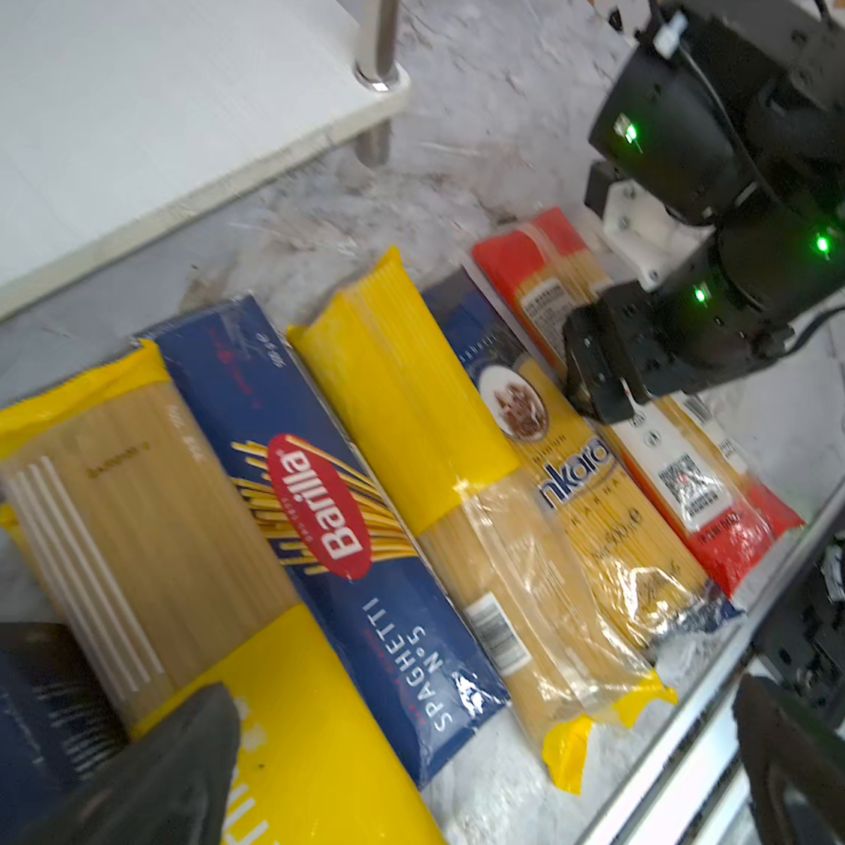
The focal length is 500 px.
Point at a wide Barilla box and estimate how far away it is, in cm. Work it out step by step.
Pixel: (430, 685)
Opposite edges: (200, 312), (464, 742)
Size in pixels = √((464 − 200)² + (742 − 312)²) = 505 px
Physical size ≈ 25.8 cm
Depth = focal length × physical size / size in pixels = 500 × 25.8 / 505 = 25.5 cm
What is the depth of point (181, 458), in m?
0.246
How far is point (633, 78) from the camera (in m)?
0.184
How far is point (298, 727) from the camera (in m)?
0.218
